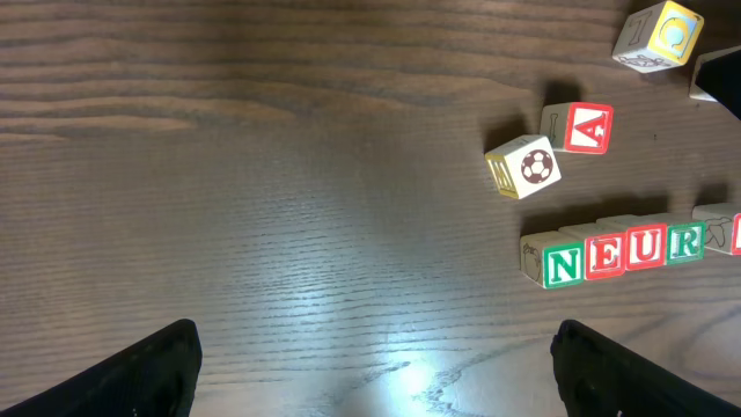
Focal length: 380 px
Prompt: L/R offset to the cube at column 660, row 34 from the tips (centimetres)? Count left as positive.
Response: -17.6

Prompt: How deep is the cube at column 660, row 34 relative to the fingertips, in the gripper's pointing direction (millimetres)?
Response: 180

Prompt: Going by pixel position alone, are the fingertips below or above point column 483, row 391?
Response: above

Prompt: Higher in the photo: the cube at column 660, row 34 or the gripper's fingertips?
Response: the cube at column 660, row 34

